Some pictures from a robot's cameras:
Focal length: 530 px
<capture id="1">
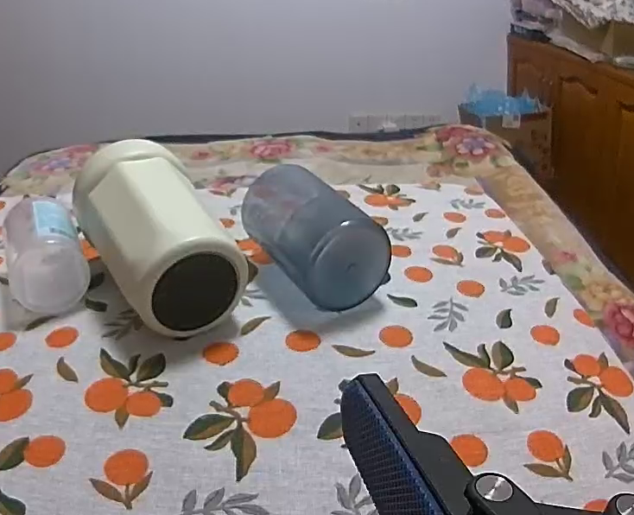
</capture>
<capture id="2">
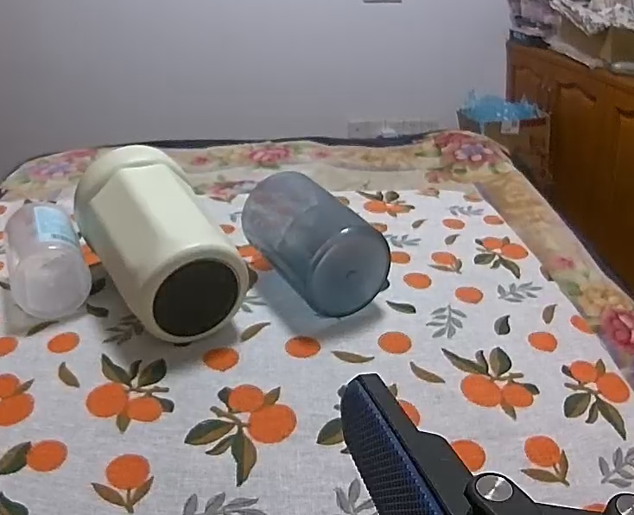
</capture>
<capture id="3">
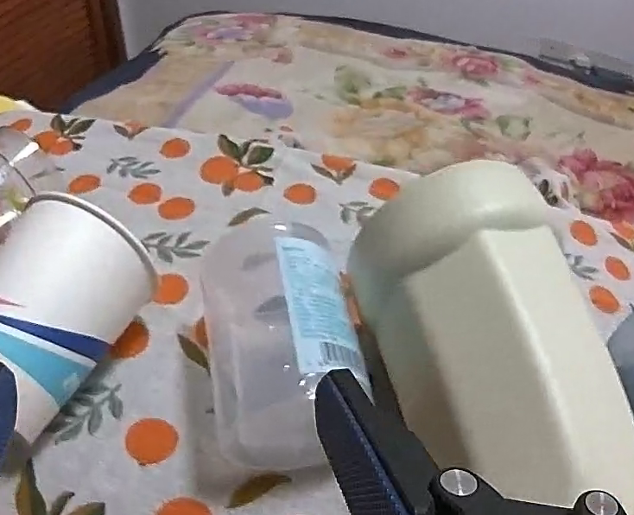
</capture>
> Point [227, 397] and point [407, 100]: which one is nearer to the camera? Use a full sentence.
The nearer to the camera, of point [227, 397] and point [407, 100], is point [227, 397].
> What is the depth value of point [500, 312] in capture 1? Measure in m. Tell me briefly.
The depth of point [500, 312] in capture 1 is 0.34 meters.
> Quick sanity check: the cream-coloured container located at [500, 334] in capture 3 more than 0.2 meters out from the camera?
no
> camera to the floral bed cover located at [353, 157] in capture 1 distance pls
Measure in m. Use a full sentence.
Relative to the camera, the floral bed cover located at [353, 157] in capture 1 sits at a depth of 1.38 meters.
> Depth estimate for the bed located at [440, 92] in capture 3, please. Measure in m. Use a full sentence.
The bed located at [440, 92] in capture 3 is at a depth of 1.04 meters.
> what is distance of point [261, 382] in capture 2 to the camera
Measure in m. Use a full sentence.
Point [261, 382] in capture 2 appears at a camera distance of 0.29 meters.
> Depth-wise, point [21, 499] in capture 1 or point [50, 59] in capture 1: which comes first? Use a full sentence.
Of point [21, 499] in capture 1 and point [50, 59] in capture 1, nearest the camera position is point [21, 499] in capture 1.
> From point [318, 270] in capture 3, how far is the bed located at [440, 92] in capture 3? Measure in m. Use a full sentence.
The Euclidean distance from point [318, 270] in capture 3 to the bed located at [440, 92] in capture 3 measures 0.94 meters.
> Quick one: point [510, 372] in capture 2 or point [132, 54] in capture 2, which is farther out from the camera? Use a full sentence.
Comparing how far point [132, 54] in capture 2 and point [510, 372] in capture 2 are from the camera, the farther is point [132, 54] in capture 2.
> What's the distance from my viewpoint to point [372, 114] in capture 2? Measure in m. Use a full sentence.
The distance from the camera to point [372, 114] in capture 2 comes out to 2.30 meters.
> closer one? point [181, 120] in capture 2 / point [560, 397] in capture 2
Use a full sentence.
Point [181, 120] in capture 2 and point [560, 397] in capture 2 differ in depth, and the closer of them is point [560, 397] in capture 2.
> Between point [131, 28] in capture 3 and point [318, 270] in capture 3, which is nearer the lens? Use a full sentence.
Between point [318, 270] in capture 3 and point [131, 28] in capture 3, the one closer to the camera is point [318, 270] in capture 3.
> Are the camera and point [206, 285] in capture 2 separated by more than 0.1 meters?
yes
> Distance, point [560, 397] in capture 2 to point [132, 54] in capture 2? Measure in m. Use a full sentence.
Point [560, 397] in capture 2 and point [132, 54] in capture 2 sit about 2.18 meters from each other.
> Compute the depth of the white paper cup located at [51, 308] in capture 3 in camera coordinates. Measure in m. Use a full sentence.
Measured from the camera, the white paper cup located at [51, 308] in capture 3 is 0.17 meters away.
